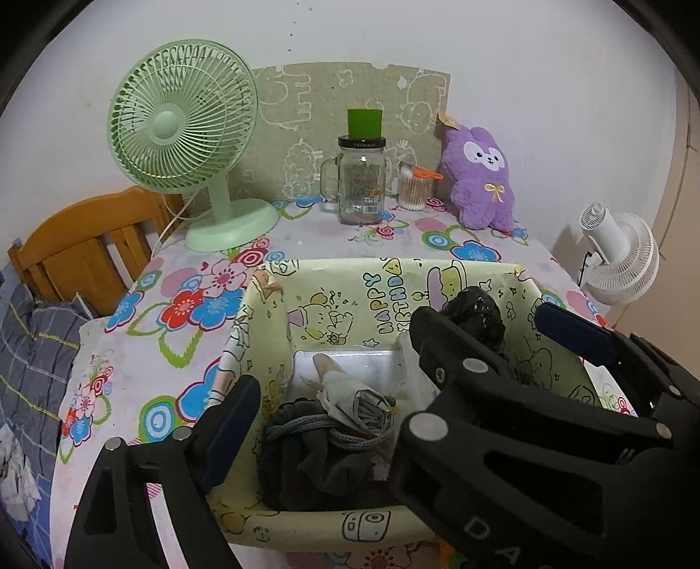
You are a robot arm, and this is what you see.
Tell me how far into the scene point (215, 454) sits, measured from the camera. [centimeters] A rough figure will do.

7 centimeters

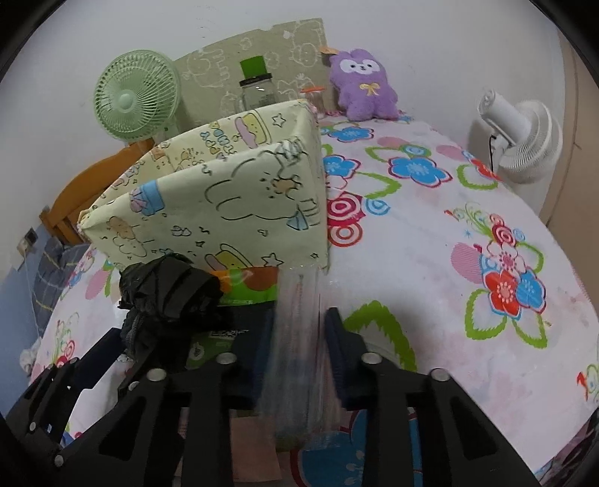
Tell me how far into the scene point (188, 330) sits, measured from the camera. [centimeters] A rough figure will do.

13 centimeters

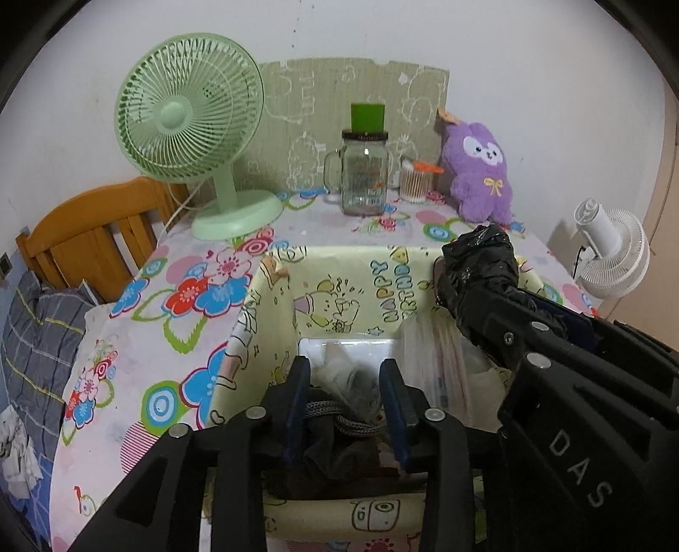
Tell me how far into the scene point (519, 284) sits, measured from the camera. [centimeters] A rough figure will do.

16 centimeters

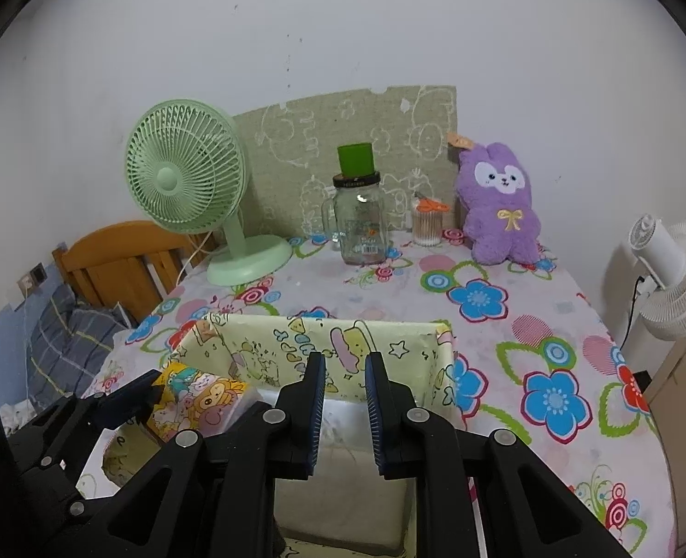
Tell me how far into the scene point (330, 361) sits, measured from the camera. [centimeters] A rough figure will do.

20 centimeters

